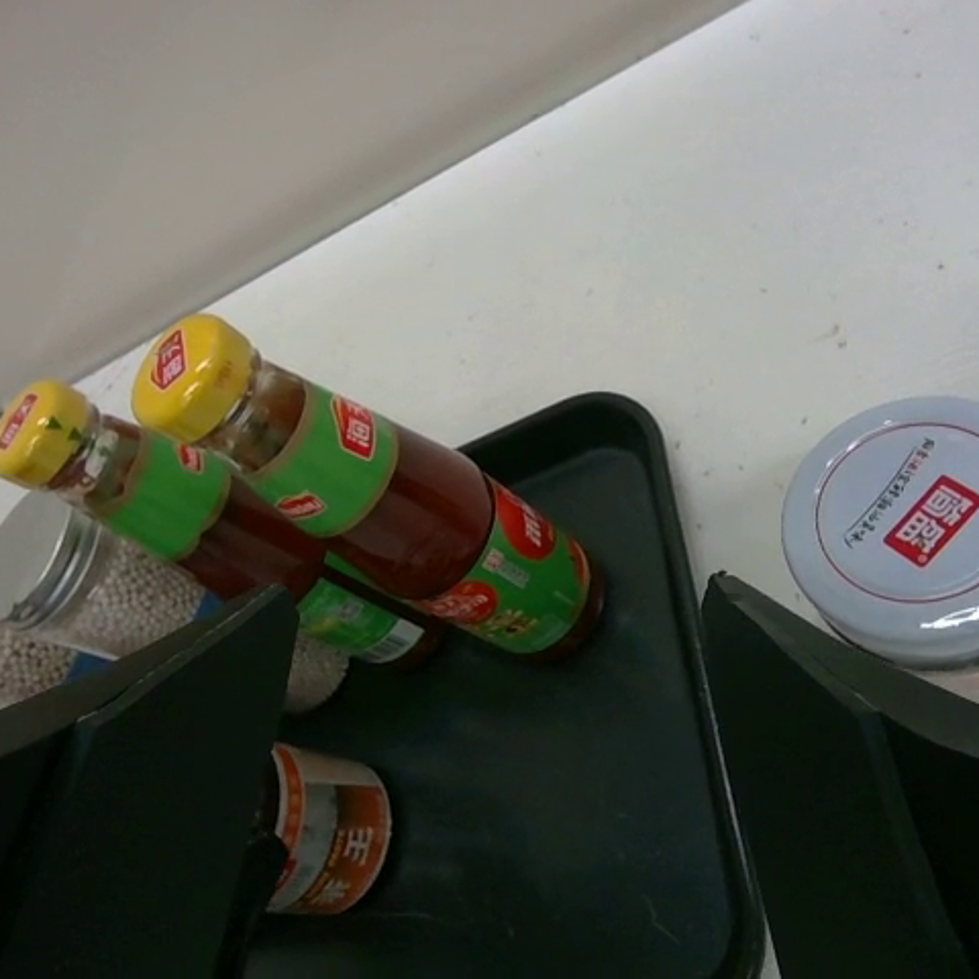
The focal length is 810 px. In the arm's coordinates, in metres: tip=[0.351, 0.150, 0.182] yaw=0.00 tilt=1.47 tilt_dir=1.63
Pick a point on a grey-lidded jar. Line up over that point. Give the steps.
Grey-lidded jar: at (931, 537)
Spot straight below the gripper: (778, 777)
Gap right in the image ≈ 0.070 m
Gap up in the image ≈ 0.023 m
Image right, in the arm's axes = (cos(yaw), sin(yaw)) = (cos(0.00), sin(0.00)) = (1.000, 0.000)
Image up, in the arm's axes = (-sin(yaw), cos(yaw)) = (0.000, 1.000)
Move = gap right * image right + gap up * image up = 0.070 * (1.000, 0.000) + 0.023 * (0.000, 1.000) = (0.070, 0.023) m
New position = tip + move = (0.351, 0.150) + (0.070, 0.023) = (0.421, 0.173) m
Distance to move = sqrt(0.070^2 + 0.023^2) = 0.074 m
Lined up already (within 0.02 m)? 0.074 >= 0.02, so no
